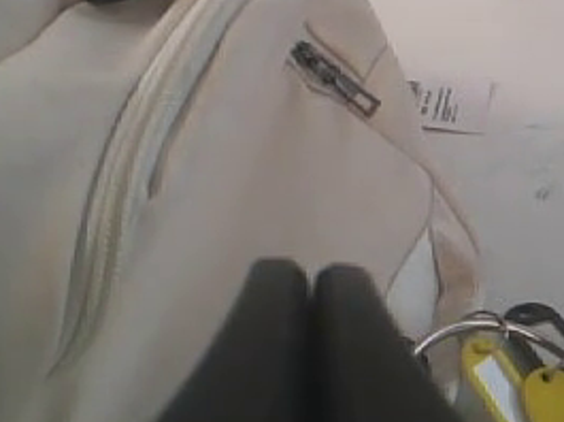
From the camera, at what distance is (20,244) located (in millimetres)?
240

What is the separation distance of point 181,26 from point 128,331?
8.2 cm

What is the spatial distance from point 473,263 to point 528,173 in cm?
9.3

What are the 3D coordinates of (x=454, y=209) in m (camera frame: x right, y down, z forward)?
(0.068, 0.000, 0.416)

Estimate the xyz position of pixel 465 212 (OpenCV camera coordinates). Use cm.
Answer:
(7.4, 0.0, 42.6)

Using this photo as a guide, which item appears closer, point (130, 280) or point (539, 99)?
point (130, 280)

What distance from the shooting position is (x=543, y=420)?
14.13 inches

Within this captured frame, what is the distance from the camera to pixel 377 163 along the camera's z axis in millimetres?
404

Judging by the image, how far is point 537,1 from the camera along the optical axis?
60.3 cm

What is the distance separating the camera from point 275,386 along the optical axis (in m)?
0.092

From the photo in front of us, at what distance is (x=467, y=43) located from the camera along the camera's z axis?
1.898ft

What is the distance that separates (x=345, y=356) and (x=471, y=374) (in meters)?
0.286

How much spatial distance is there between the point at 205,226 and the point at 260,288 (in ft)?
0.612

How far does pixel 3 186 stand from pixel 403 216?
0.188 m

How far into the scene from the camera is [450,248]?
403 mm

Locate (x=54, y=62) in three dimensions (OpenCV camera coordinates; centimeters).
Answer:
(-5.8, -3.7, 26.5)

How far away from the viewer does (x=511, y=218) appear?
46.5 cm

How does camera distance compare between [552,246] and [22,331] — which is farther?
[552,246]

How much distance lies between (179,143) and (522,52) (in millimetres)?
342

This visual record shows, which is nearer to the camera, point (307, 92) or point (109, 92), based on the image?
point (109, 92)

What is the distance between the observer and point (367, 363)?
0.095m
